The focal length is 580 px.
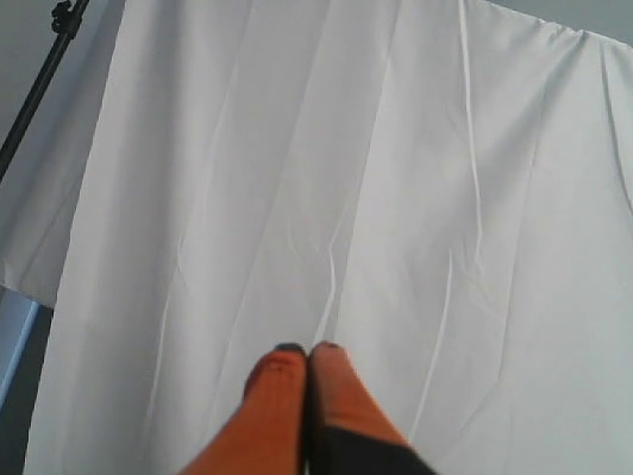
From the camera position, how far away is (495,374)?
867 millimetres

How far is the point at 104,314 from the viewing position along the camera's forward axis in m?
0.838

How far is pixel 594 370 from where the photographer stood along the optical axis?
875mm

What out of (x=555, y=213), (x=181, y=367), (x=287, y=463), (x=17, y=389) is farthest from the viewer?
(x=17, y=389)

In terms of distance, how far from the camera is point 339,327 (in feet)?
2.760

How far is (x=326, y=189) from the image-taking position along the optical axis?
86.9cm

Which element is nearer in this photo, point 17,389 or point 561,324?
point 561,324

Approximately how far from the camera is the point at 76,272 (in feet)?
2.729

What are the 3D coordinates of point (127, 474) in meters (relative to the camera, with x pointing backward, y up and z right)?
(-0.819, -0.328, -0.262)

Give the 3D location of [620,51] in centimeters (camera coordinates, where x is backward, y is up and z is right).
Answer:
(-93.3, 29.1, 47.5)

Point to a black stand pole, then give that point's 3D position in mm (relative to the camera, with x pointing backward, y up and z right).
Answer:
(5,158), at (-750, 101, -400)

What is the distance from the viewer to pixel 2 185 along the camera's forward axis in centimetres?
88.0

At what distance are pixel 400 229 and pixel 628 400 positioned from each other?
1.336 ft

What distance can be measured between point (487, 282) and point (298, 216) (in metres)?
0.302

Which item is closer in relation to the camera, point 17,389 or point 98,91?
point 98,91

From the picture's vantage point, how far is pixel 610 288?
0.902 m

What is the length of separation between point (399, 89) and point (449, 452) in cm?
54.1

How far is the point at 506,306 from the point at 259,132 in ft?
1.484
